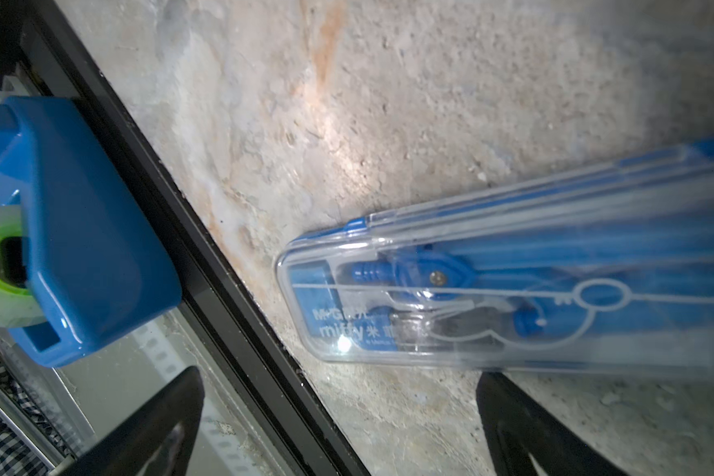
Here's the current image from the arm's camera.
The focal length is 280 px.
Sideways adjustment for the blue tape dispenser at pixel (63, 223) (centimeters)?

12.1 cm to the left

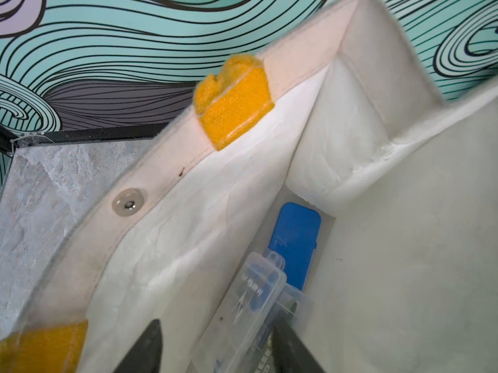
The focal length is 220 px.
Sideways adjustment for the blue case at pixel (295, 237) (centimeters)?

9.5 cm to the right

